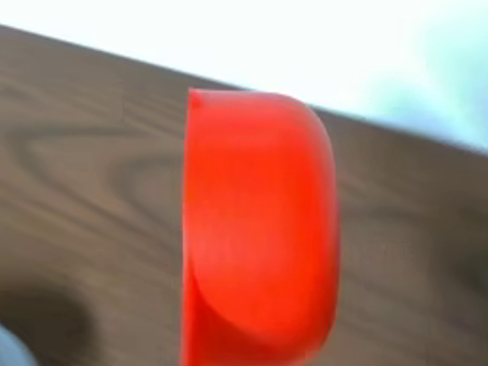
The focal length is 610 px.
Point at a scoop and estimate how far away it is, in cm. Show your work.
Location: (262, 208)
Opposite edges: (184, 268), (338, 270)
Span in pixels = sqrt((338 - 184)^2 + (270 - 268)^2) = 154 px
Physical span ≈ 2.6 cm
Distance = focal length * physical span / span in pixels = 610 * 2.6 / 154 = 10.3 cm
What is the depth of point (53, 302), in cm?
39.8
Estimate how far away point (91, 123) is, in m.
0.469
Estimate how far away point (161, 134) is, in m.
0.456
